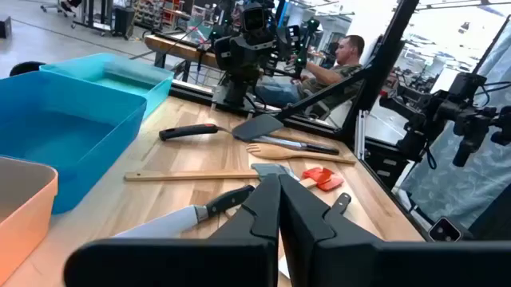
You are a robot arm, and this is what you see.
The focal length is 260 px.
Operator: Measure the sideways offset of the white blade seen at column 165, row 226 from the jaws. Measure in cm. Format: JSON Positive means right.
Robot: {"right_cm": -11}
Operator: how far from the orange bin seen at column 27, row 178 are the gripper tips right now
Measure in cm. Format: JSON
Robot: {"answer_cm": 25}
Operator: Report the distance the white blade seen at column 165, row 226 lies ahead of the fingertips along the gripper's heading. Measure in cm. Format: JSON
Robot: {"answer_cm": 15}
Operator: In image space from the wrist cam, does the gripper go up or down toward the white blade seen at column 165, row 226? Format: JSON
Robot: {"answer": "down"}
